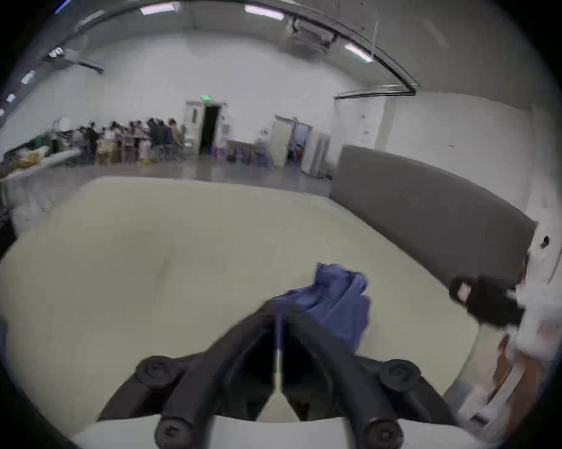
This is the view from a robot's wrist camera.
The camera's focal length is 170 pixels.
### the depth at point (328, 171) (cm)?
769.5

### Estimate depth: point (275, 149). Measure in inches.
276.4

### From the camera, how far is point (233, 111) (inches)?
225.7

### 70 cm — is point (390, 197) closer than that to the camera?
no

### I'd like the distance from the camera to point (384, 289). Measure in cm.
51.0

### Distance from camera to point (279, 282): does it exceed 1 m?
no

